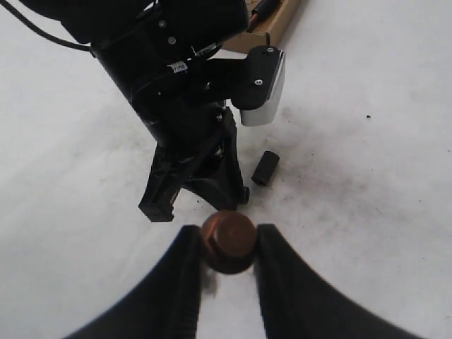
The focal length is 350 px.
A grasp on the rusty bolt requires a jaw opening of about 0.7 inches.
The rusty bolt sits 4.2 inches from the camera.
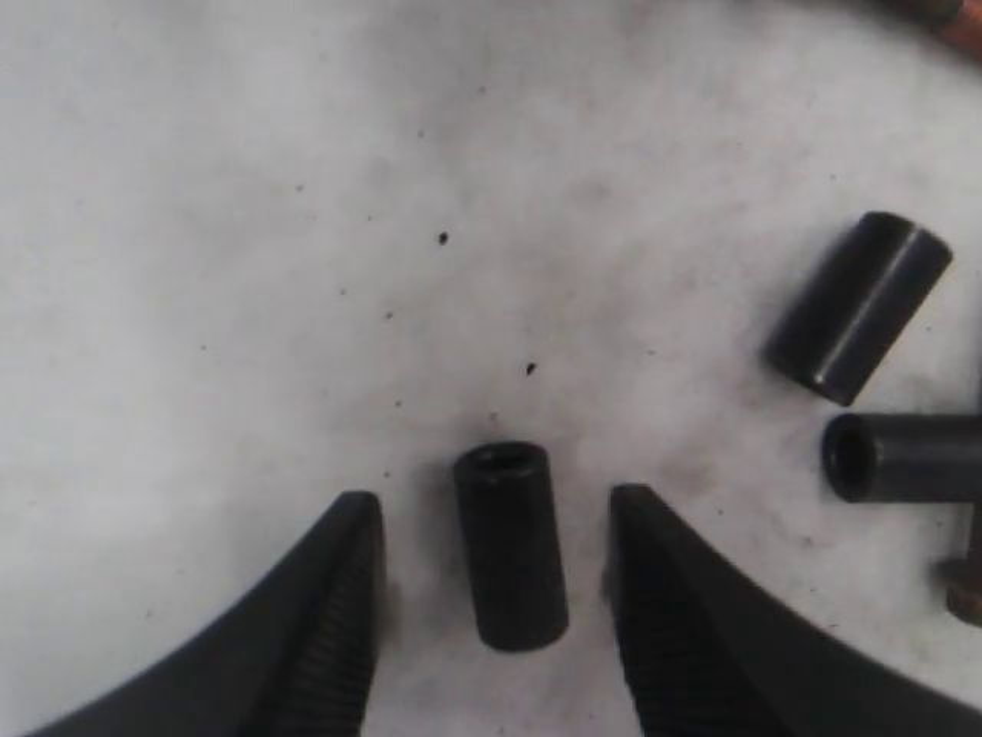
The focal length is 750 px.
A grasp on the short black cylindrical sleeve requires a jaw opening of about 0.7 inches.
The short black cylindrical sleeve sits 5.2 inches from the camera.
